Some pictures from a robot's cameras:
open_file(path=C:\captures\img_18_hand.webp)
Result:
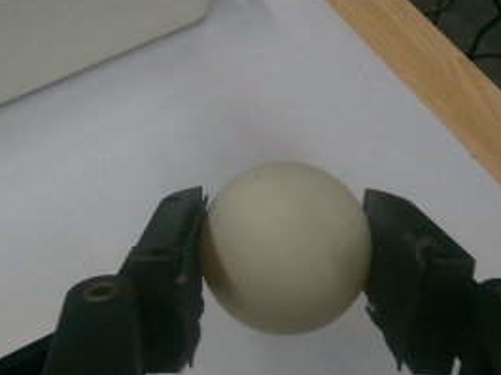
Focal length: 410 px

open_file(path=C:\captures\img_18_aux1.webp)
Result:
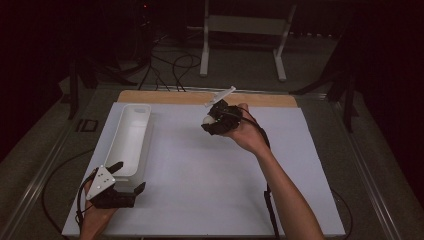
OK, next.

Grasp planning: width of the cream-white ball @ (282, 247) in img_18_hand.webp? 3.8 centimetres.
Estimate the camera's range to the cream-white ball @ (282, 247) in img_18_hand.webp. 8.2 centimetres.
